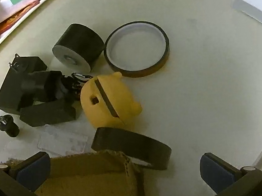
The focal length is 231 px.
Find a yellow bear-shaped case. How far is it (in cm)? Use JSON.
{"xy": [107, 101], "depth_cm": 23.8}
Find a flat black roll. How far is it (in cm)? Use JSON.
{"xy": [132, 147], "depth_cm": 17.8}
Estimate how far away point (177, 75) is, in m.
0.28
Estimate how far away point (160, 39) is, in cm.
30.6
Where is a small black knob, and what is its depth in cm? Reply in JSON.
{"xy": [8, 125], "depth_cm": 27.8}
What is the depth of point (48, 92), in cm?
27.4
